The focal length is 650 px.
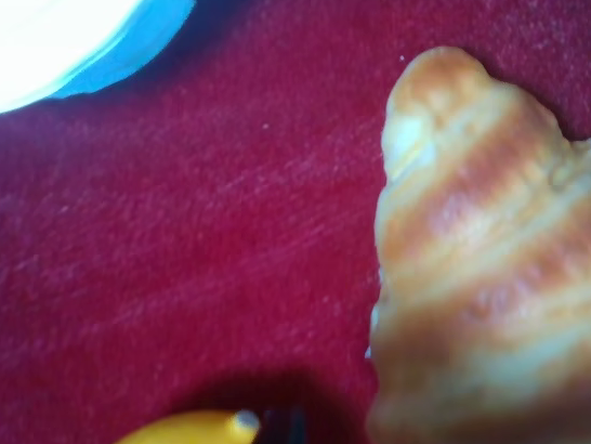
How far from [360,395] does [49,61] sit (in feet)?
0.362

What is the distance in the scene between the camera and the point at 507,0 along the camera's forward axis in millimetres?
157

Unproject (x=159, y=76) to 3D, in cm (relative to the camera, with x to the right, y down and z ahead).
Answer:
(-3.3, -3.5, 16.3)

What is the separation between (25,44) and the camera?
0.128 metres

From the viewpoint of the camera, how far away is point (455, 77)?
144 millimetres

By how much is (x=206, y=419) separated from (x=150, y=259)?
4.4 centimetres

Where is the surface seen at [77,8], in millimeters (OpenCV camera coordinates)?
(-41, -40, 127)

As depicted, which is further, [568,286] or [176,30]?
[176,30]

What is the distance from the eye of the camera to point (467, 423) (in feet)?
0.415

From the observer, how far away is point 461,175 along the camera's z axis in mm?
134

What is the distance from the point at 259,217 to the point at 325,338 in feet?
0.120

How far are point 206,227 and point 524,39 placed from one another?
0.296ft

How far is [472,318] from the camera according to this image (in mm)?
129

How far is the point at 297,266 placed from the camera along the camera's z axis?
0.169 meters

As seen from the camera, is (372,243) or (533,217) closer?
(533,217)

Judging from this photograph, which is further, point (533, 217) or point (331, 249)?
point (331, 249)

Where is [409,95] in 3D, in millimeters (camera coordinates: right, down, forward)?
(25, -28, 145)

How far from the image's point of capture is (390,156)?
0.481ft

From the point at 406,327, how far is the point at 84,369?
88mm

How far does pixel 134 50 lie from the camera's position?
15.4cm
